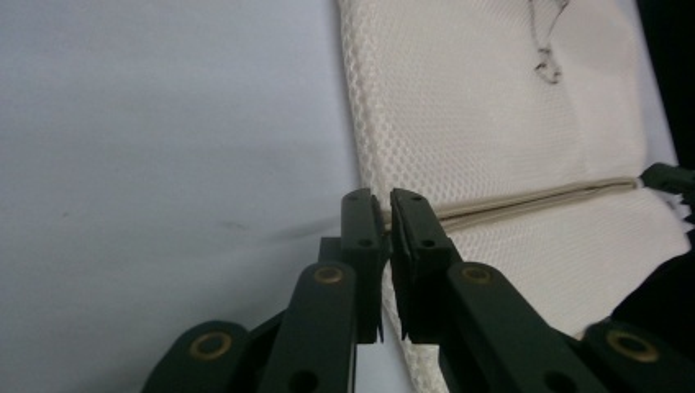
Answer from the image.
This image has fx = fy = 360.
The surface at (223,277) is how far from the camera, in cm? A rough figure will do. Format: JSON
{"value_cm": 11}
Is the surface at (23,189) set back farther from the camera than the surface at (315,105)? Format: JSON
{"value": false}
Need to know the nearer one: the surface at (426,161) or the surface at (17,82). Format: JSON
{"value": "surface at (17,82)"}
Need depth of the surface at (131,318) from the camera. Report lengths in cm. A rough figure will do. Format: JSON
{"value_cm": 9}
Camera distance of the surface at (215,248), in cm? A rough figure will do. Format: JSON
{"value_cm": 11}
